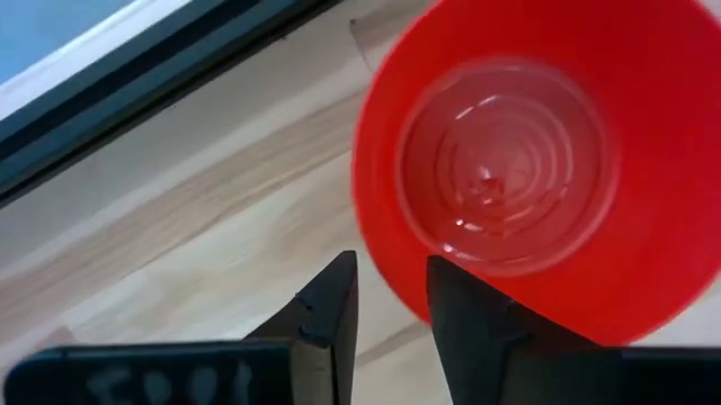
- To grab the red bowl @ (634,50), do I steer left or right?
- From what I can see, right.
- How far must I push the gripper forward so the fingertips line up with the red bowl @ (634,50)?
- About 4.2cm along the axis.
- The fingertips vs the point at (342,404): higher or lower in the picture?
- The fingertips are higher in the picture.
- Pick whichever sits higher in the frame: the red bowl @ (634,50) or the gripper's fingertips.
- In the frame, the red bowl @ (634,50) appears higher than the gripper's fingertips.
